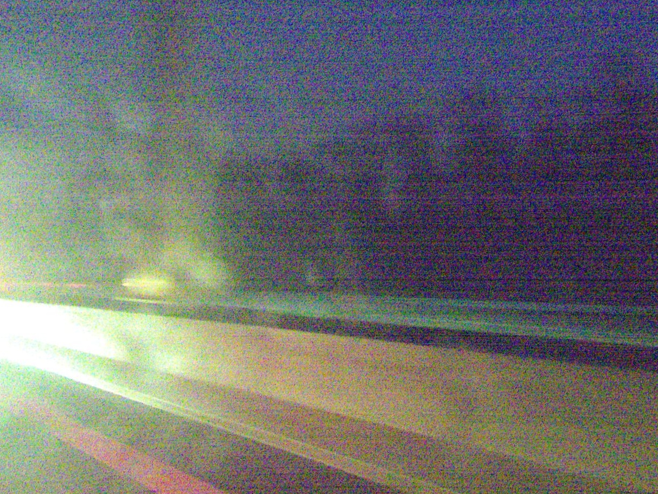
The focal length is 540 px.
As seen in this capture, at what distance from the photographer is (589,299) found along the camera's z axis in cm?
2037

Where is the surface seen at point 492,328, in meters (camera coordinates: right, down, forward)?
(1.60, 0.78, 5.18)

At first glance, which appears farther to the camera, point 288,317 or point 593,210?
point 593,210

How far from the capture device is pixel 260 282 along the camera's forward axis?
7465cm

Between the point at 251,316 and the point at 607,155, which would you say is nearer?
the point at 251,316

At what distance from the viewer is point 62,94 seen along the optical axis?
156cm

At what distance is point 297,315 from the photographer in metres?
7.10

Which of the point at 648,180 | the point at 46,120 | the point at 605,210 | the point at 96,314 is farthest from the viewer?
the point at 605,210

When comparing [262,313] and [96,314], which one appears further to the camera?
[96,314]

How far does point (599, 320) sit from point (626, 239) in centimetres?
3287

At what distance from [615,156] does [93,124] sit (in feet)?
175

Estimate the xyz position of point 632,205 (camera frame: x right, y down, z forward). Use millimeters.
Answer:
(27450, -3632, 46750)

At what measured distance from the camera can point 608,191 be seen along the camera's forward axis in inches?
1883

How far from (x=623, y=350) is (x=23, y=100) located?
4.52 m

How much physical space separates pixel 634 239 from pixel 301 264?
5363cm

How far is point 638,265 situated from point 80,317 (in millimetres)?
52094

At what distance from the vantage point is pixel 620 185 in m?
46.9

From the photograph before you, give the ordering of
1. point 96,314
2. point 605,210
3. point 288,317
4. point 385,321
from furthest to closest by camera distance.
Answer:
point 605,210 → point 96,314 → point 288,317 → point 385,321

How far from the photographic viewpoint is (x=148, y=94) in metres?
1.77

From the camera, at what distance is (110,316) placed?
732cm

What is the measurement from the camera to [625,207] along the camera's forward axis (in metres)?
48.1

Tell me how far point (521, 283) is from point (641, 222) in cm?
2401

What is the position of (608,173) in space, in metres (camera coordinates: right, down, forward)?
(25.30, -6.43, 47.04)
